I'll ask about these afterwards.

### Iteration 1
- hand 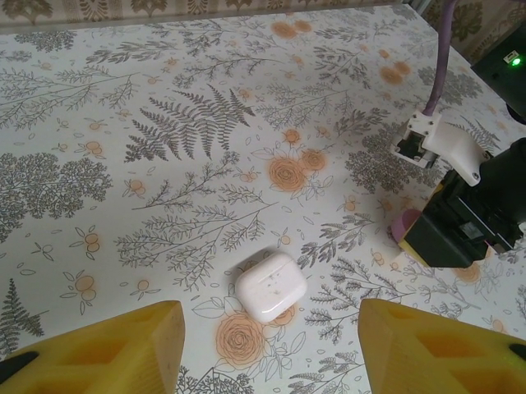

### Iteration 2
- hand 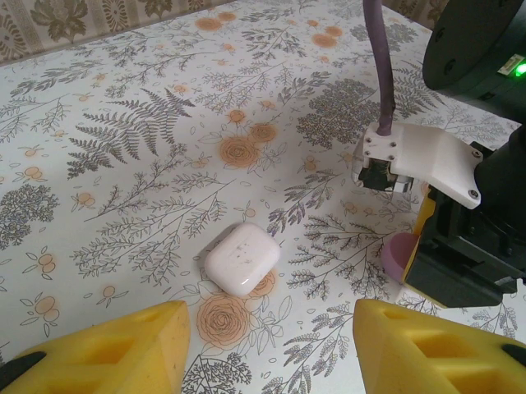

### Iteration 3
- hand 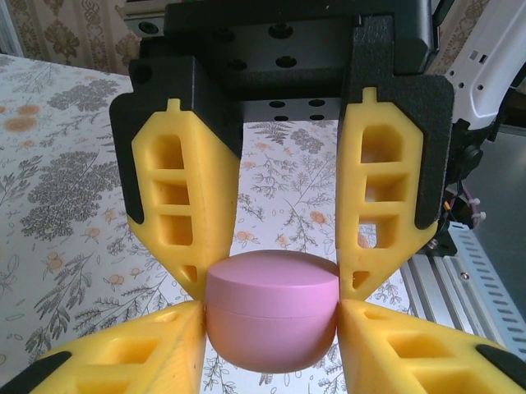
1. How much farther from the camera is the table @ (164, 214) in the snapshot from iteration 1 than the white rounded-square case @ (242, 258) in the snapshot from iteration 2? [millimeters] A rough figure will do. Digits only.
43
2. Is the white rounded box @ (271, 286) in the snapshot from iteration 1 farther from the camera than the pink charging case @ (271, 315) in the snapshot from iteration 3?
Yes.
